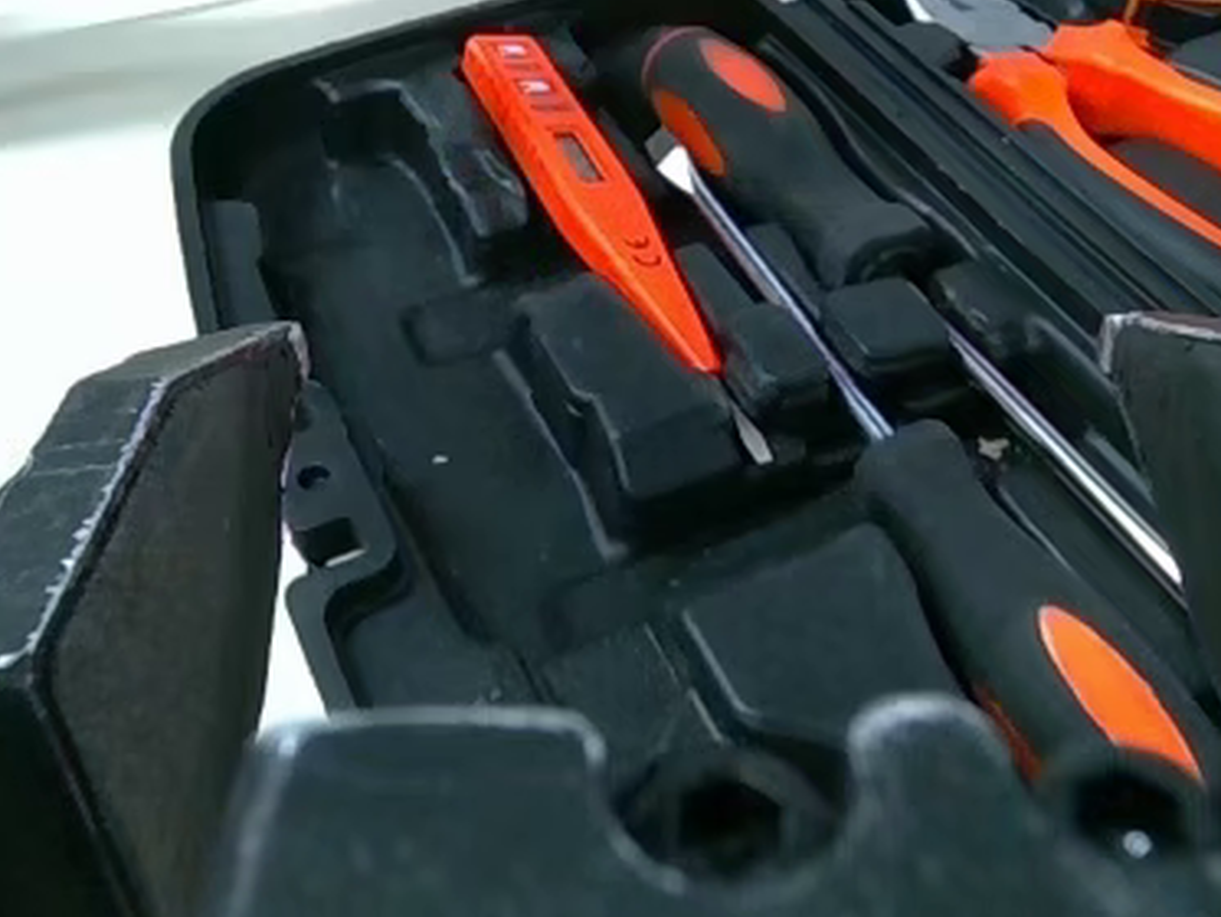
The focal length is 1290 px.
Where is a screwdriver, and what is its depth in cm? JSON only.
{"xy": [594, 204], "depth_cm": 24.5}
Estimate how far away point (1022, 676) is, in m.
0.17
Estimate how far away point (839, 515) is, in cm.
21.4
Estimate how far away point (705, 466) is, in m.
0.21
